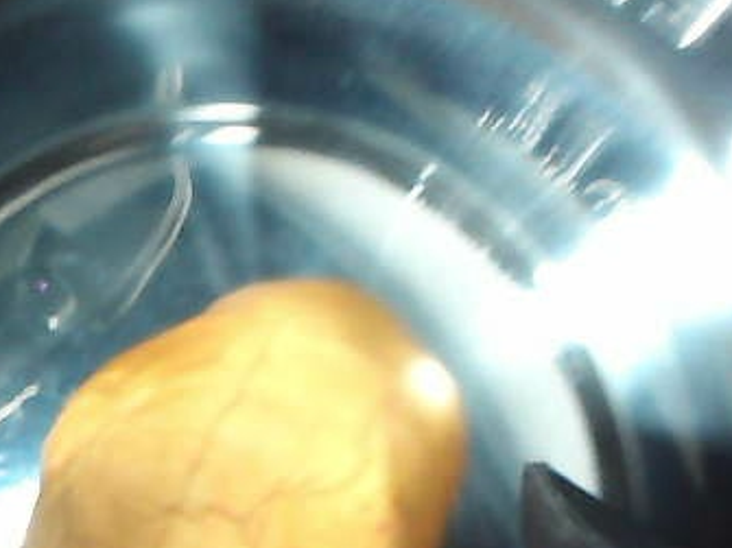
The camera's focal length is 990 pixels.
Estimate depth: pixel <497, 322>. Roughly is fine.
Approximately 0.17 m.
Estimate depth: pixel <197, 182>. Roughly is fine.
Approximately 0.17 m.
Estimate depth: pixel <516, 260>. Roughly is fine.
Approximately 0.17 m.
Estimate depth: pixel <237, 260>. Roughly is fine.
Approximately 0.17 m.
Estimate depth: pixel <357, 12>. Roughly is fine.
Approximately 0.16 m.
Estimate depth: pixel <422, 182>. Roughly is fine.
Approximately 0.17 m.
